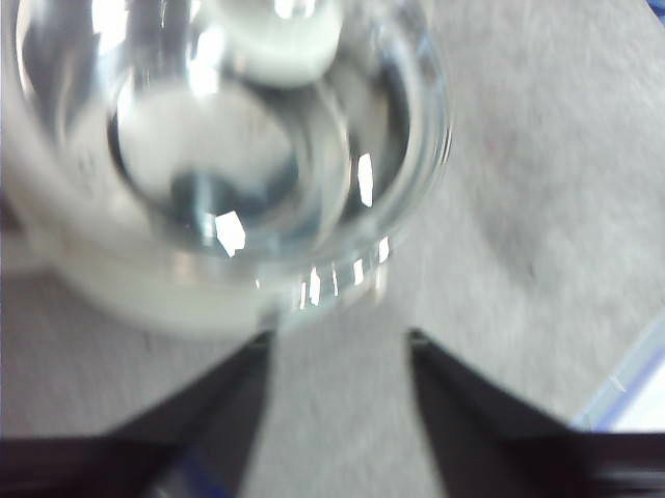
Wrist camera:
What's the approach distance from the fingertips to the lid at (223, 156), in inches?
9.1in.

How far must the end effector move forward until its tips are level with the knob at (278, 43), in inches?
4.7in.

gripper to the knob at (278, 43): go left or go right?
Left.

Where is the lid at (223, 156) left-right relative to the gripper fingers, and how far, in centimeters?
Left by 8.3cm.

